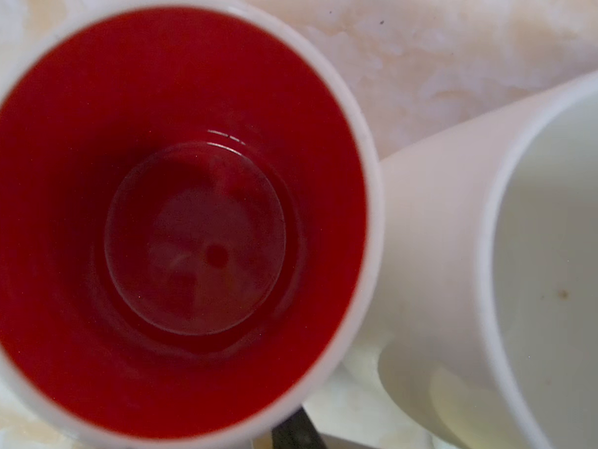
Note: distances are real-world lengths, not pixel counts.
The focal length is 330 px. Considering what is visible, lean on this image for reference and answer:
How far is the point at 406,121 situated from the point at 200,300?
120mm

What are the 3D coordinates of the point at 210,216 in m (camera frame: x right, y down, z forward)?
(-0.035, -0.003, 0.124)

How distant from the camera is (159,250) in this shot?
0.117m

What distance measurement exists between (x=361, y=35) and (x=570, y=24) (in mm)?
102

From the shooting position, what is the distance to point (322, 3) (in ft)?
0.535

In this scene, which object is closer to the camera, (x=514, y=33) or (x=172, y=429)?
(x=172, y=429)

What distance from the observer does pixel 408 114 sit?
0.546ft

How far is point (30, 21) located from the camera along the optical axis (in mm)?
128

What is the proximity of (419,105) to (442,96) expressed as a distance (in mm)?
12

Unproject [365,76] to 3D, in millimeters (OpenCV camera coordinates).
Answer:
(29, -65, 164)

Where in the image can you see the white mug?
[582,292]

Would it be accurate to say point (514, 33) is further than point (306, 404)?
Yes

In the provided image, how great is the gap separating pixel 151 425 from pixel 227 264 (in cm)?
7.3

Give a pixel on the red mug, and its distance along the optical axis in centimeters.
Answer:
[169, 221], 11.9 centimeters

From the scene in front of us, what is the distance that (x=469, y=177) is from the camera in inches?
2.89

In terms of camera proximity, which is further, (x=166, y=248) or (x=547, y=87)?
(x=547, y=87)

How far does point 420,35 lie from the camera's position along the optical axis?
17.3cm

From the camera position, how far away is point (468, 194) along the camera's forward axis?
0.072 m

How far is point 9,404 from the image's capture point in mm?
112
